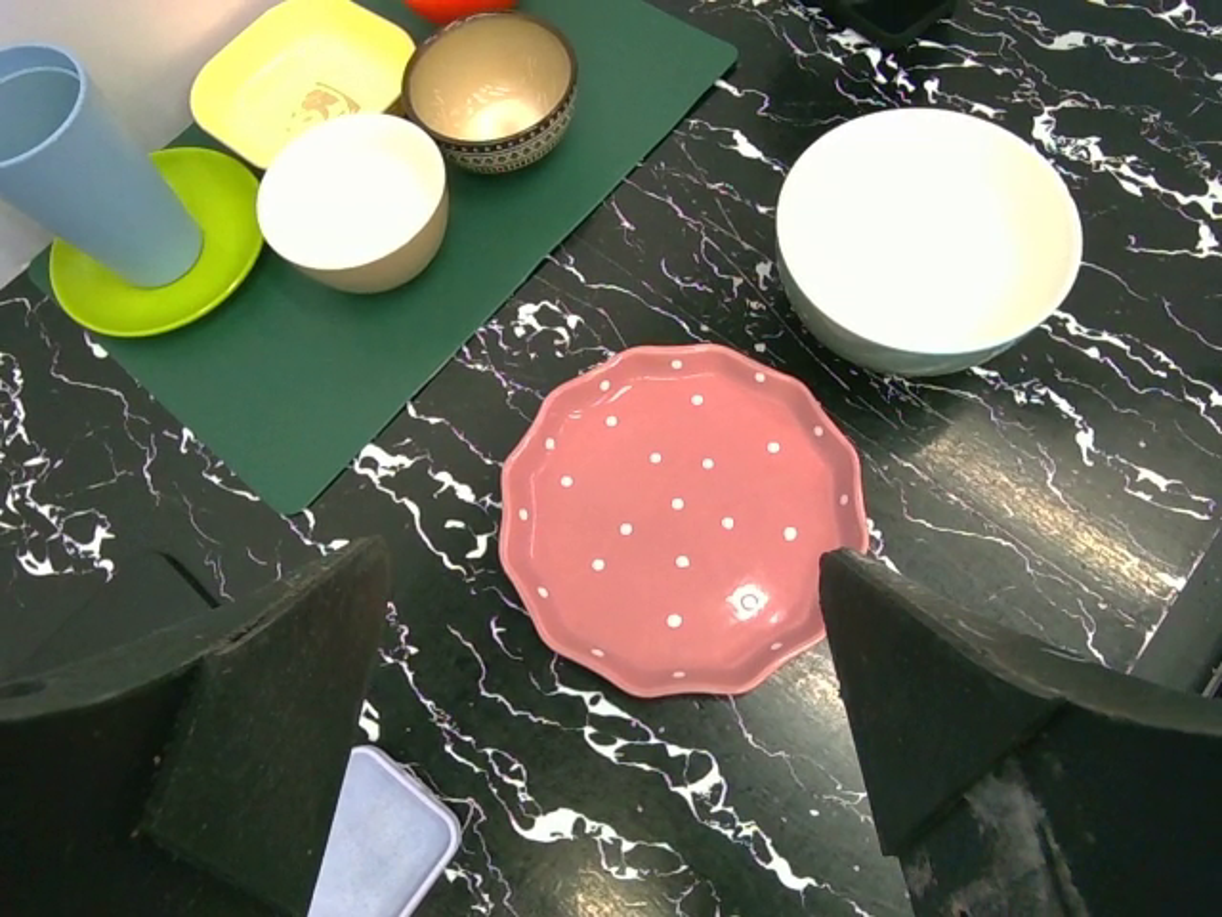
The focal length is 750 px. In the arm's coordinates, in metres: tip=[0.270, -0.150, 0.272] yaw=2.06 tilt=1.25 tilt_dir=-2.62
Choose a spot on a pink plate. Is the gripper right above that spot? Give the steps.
Pink plate: pixel (680, 486)
Going straight down, the gripper lands at: (653, 684)
Offset right in the picture ≈ 0.015 m
Offset up in the picture ≈ 0.107 m
Picture right, in the arm's axes = (cos(yaw), sin(yaw)) = (cos(2.06), sin(2.06)) = (-0.470, 0.883)
Picture up, in the arm's axes = (-sin(yaw), cos(yaw)) = (-0.883, -0.470)
Move = offset right · picture right + offset up · picture up = 0.015 · (-0.470, 0.883) + 0.107 · (-0.883, -0.470) = (-0.102, -0.037) m
Target = tip + move = (0.270, -0.150) + (-0.102, -0.037) = (0.168, -0.187) m
Distance to move = √((-0.102)² + (-0.037)²) = 0.109 m
Lined up (within 0.02 m)? 0.109 ≥ 0.02, so no
